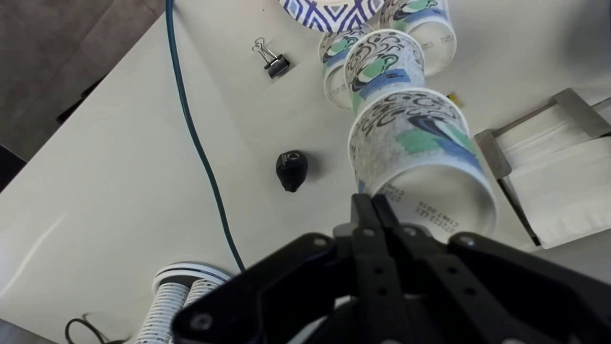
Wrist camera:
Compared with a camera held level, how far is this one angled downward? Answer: ~51 deg
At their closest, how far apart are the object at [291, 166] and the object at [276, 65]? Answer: ~0.14 m
